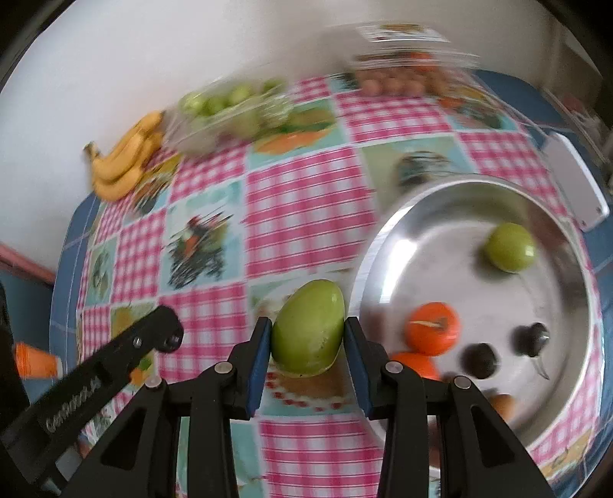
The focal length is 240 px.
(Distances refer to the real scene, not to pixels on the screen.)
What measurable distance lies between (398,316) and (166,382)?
155 mm

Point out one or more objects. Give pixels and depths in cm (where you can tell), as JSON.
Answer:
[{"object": "small green fruit", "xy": [510, 247]}, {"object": "metal tray", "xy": [374, 245], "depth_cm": 15.5}, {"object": "large green fruit", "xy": [308, 331], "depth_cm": 10.7}]

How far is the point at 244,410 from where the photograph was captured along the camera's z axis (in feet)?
0.21

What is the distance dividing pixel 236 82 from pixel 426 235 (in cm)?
34.6

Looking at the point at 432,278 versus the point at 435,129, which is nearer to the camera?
the point at 432,278

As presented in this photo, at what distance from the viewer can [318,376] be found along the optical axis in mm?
167

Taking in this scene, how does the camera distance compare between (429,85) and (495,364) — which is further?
(429,85)

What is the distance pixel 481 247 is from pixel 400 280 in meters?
0.08

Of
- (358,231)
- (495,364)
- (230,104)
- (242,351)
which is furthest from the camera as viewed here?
(230,104)

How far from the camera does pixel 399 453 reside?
0.04 metres

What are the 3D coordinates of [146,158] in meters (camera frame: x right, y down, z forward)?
(-0.296, -0.195, 0.331)

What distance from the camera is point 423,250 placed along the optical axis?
0.565 feet

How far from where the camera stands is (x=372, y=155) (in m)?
0.21

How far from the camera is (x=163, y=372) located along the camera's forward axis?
20.3 centimetres

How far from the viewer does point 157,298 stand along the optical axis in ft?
0.77

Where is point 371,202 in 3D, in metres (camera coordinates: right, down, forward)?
(0.059, -0.055, 0.201)

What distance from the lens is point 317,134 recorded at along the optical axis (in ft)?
0.80

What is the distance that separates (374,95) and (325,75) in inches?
4.55
